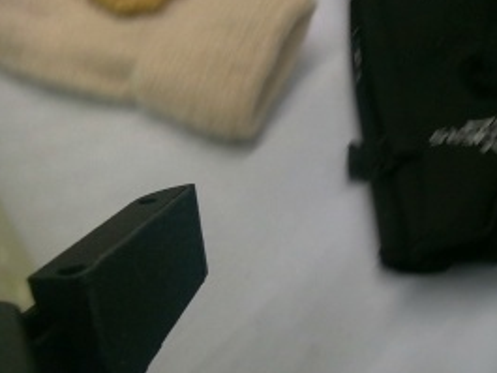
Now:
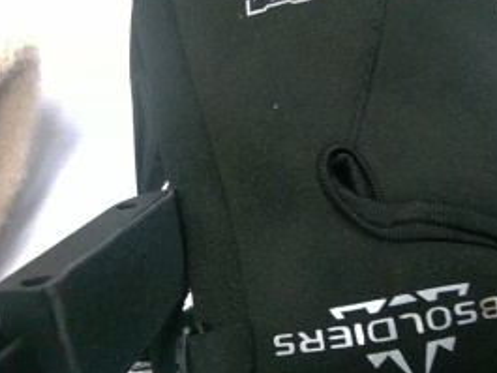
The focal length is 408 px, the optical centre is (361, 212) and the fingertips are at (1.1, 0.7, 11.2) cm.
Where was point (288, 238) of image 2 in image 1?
[444, 113]
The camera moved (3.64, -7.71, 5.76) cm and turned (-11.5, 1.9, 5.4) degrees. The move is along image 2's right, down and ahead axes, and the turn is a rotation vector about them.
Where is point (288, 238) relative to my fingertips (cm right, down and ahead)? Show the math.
Match in image 1: (444, 113)
Lens distortion: small
Corrected for the turn = (444, 113) rotated by (11.5, -1.9, -5.4) degrees = (421, 14)
Shift in y = 14 - 238 = -224 px
Pixels from centre = 14 - 212 = -198 px
Depth = (focal length × move down - pixels from centre × move ahead) / shift = (408 × (-7.71) - (-198) × 5.76) / (-224) = (-3145.68 - (-1140.48)) / (-224) = -2005.2 / (-224) = 9.0 cm
Right of the camera = (x - centre x) × depth / focal length = (288 - 361) × 9.0 / 408 = -1.6 cm
Down from the camera = (y - centre y) × depth / focal length = (238 - 212) × 9.0 / 408 = 0.6 cm
From the fingertips = (right, down, depth) - fingertips = (-1.6, 0.6, 9.0) - (1.1, 0.7, 11.2) = (-2.7, -0.1, -2.2) cm
Between the fingers? maybe
